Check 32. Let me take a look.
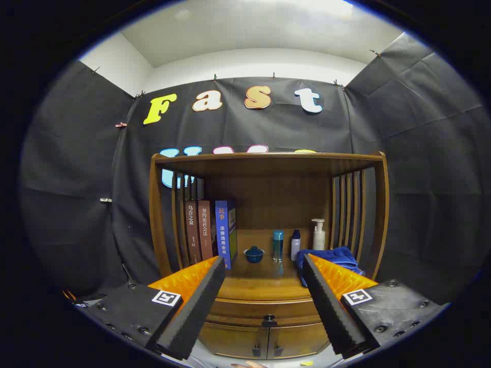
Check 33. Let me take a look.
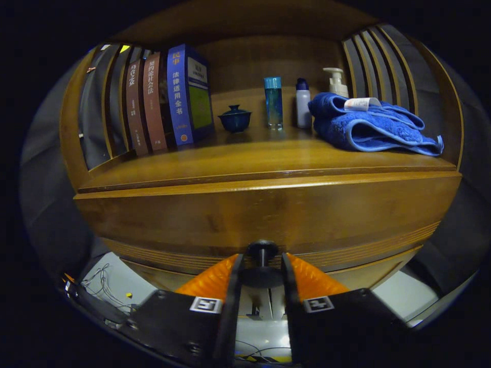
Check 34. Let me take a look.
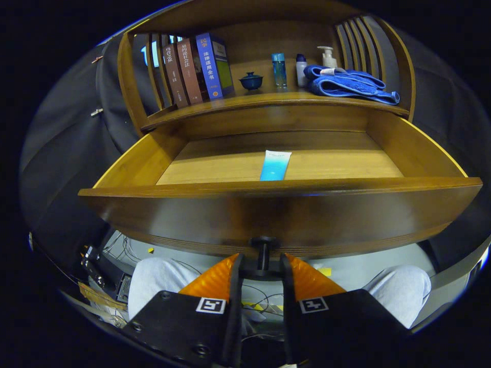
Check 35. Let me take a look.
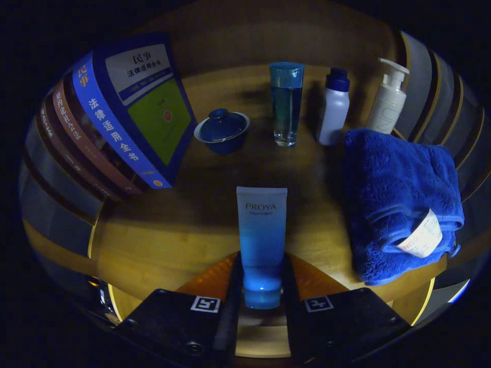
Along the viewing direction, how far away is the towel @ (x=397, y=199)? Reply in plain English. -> Along the camera's viewing axis, the towel @ (x=397, y=199) is 7.5 centimetres out.
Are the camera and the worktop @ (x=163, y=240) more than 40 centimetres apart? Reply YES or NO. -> NO
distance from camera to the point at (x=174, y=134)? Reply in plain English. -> In this image, the depth of the point at (x=174, y=134) is roughly 22.9 centimetres.
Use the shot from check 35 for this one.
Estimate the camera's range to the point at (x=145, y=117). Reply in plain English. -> The point at (x=145, y=117) is at a depth of 16.0 centimetres.
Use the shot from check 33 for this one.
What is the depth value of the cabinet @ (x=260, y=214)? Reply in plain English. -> The distance between the lens and the cabinet @ (x=260, y=214) is 11.3 centimetres.
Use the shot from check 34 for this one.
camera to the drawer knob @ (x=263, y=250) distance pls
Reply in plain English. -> From where the picture was taken, the drawer knob @ (x=263, y=250) is about 12.1 centimetres away.
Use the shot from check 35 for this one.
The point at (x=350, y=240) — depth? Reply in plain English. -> The depth of the point at (x=350, y=240) is 13.4 centimetres.
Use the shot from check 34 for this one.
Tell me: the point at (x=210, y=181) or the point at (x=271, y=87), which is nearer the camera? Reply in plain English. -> Of the point at (x=210, y=181) and the point at (x=271, y=87), the one in front from the camera's view is the point at (x=210, y=181).
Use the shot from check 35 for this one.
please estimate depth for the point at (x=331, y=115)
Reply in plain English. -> The photo places the point at (x=331, y=115) at a depth of 16.2 centimetres.
